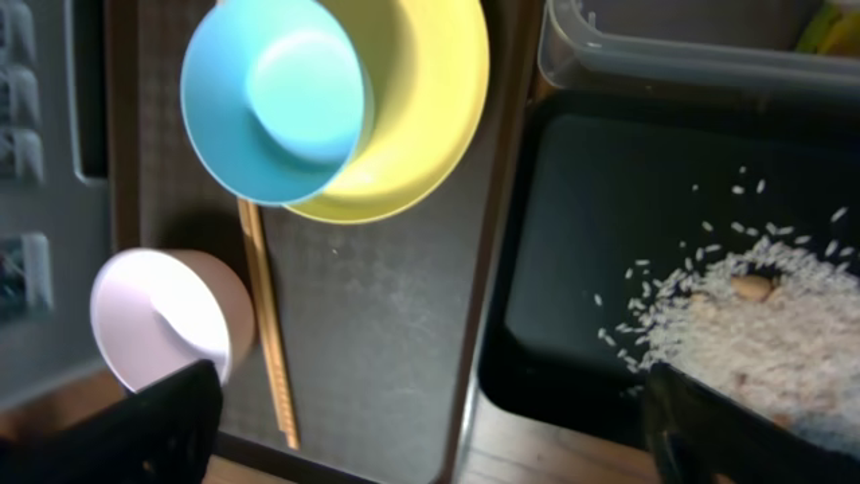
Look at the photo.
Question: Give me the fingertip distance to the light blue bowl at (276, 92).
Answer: Approx. 10.3 in

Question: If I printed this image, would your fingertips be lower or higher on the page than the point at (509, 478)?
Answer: Higher

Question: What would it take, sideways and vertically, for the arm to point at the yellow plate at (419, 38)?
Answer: 0.2 in to the left; 2.9 in up

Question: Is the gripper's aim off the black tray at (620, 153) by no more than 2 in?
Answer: No

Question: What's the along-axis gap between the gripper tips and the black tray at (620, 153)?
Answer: Approx. 7.0 in

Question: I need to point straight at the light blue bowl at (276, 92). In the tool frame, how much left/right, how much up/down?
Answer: 4.1 in to the left; 1.6 in up

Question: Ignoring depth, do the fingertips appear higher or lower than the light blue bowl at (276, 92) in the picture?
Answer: Lower

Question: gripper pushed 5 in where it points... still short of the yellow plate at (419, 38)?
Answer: Yes

